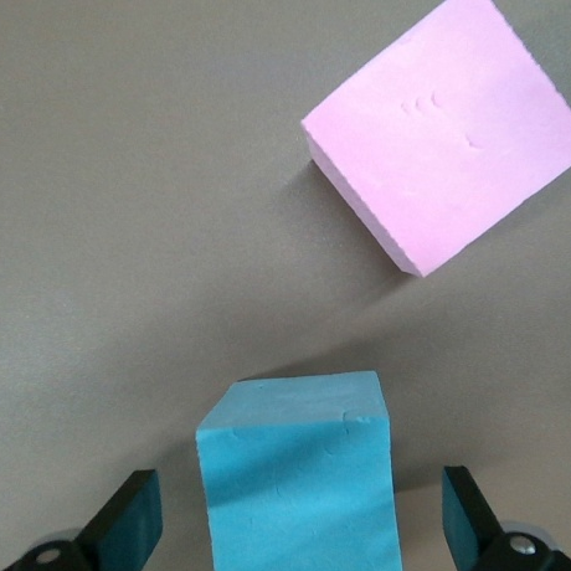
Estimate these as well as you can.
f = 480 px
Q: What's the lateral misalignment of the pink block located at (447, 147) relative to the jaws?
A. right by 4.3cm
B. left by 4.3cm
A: A
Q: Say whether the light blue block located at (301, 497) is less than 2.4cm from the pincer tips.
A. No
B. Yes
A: B
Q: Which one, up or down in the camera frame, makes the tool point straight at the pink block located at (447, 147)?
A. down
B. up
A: B
